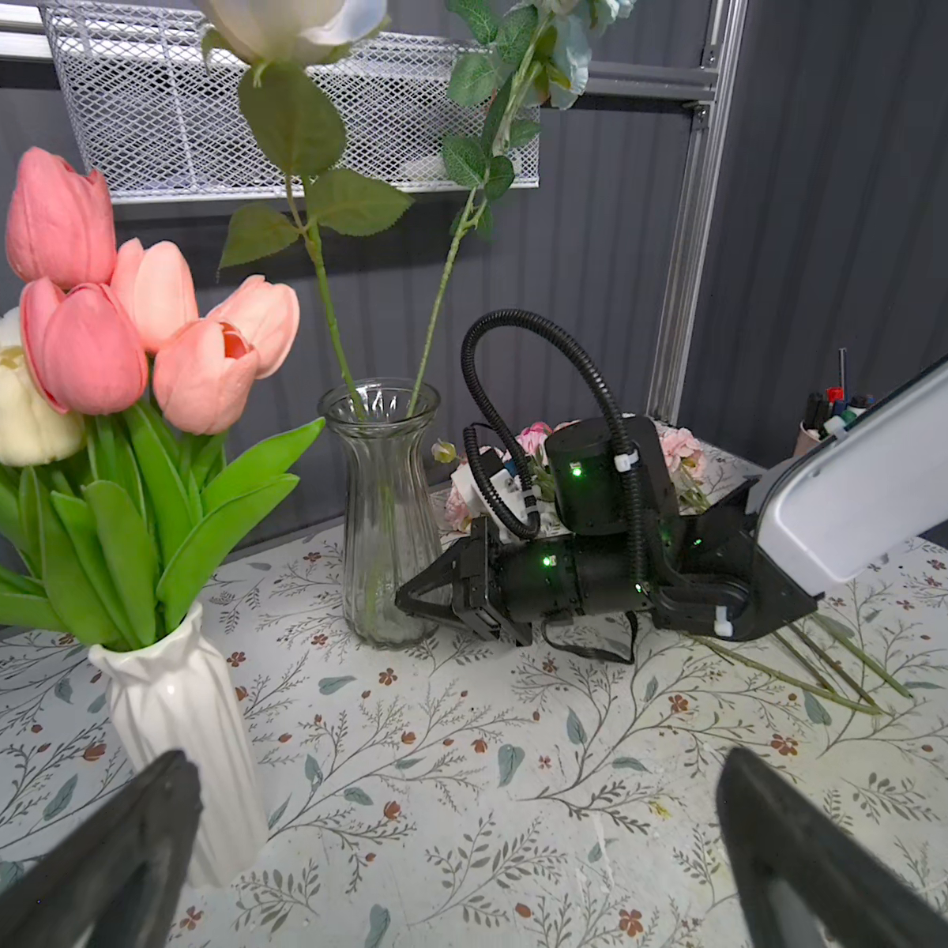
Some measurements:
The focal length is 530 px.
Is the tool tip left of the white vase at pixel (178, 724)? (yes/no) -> no
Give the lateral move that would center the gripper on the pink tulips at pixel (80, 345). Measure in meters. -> 0.126 meters to the left
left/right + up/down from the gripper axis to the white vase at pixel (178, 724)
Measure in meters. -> 0.138 meters to the left / 0.138 meters down
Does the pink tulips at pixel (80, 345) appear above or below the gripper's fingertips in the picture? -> above
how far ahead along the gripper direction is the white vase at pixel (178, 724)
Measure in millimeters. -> approx. 122 millimeters
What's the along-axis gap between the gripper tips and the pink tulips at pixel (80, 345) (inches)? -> approx. 4.5 inches
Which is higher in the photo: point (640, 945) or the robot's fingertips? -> the robot's fingertips
